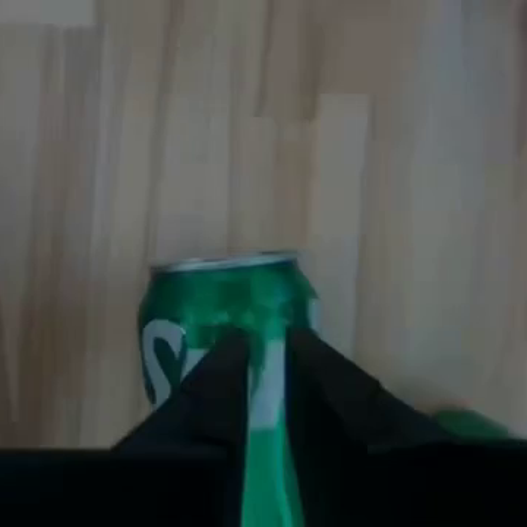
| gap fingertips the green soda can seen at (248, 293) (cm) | 3 |
